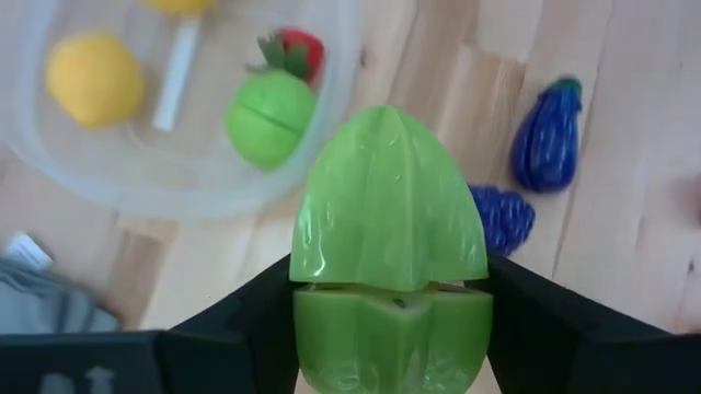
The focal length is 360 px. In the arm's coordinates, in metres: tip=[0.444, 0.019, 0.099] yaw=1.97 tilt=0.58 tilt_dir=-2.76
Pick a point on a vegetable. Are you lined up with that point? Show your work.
Vegetable: pixel (274, 103)
Where the gripper would land: (386, 262)
Error right in the image ≈ -0.049 m
Error up in the image ≈ 0.080 m
Image right, in the arm's axes = (cos(yaw), sin(yaw)) = (cos(1.97), sin(1.97)) = (-0.389, 0.921)
Image up, in the arm's axes = (-sin(yaw), cos(yaw)) = (-0.921, -0.389)
Move = error right * image right + error up * image up = -0.049 * (-0.389, 0.921) + 0.080 * (-0.921, -0.389) = (-0.055, -0.076) m
Target = tip + move = (0.444, 0.019) + (-0.055, -0.076) = (0.389, -0.057) m
Distance to move = sqrt((-0.055)^2 + (-0.076)^2) = 0.094 m
Lined up (within 0.02 m)? 0.094 >= 0.02, so no
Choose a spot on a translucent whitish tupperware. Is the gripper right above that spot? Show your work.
Translucent whitish tupperware: pixel (173, 175)
Where the gripper would land: (386, 262)
Error right in the image ≈ -0.120 m
Error up in the image ≈ 0.058 m
Image right, in the arm's axes = (cos(yaw), sin(yaw)) = (cos(1.97), sin(1.97)) = (-0.389, 0.921)
Image up, in the arm's axes = (-sin(yaw), cos(yaw)) = (-0.921, -0.389)
Move = error right * image right + error up * image up = -0.120 * (-0.389, 0.921) + 0.058 * (-0.921, -0.389) = (-0.007, -0.133) m
Target = tip + move = (0.444, 0.019) + (-0.007, -0.133) = (0.437, -0.114) m
Distance to move = sqrt((-0.007)^2 + (-0.133)^2) = 0.133 m
Lined up (within 0.02 m)? 0.133 >= 0.02, so no
